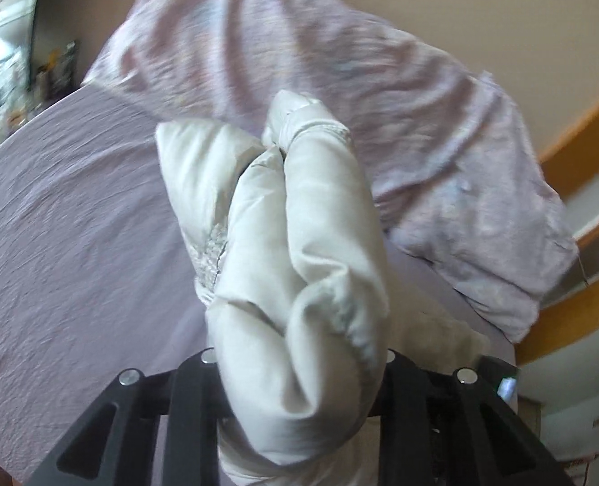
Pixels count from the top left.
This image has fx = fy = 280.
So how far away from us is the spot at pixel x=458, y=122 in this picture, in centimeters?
approximately 38.1 centimeters
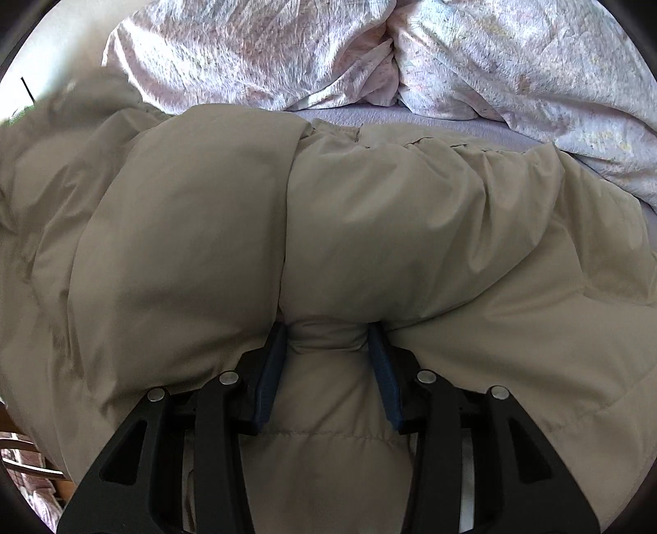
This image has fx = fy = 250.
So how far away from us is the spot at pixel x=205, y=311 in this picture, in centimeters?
approximately 8.6 centimeters
